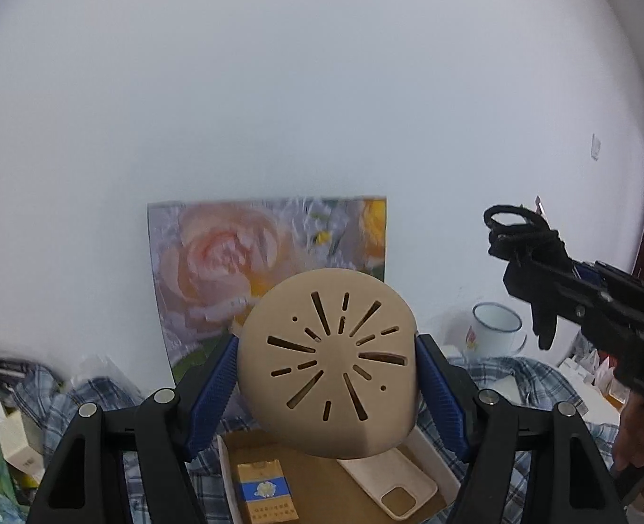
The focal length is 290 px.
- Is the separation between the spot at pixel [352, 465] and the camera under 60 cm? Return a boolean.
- True
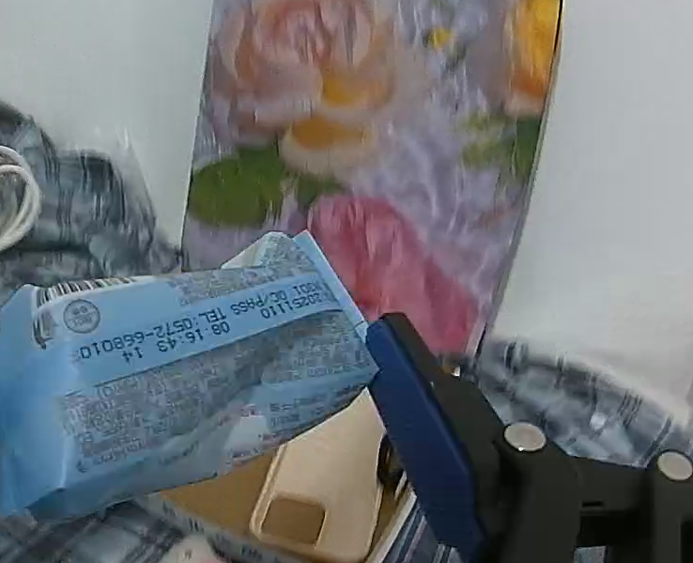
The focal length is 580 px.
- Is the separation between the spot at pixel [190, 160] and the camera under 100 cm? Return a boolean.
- True
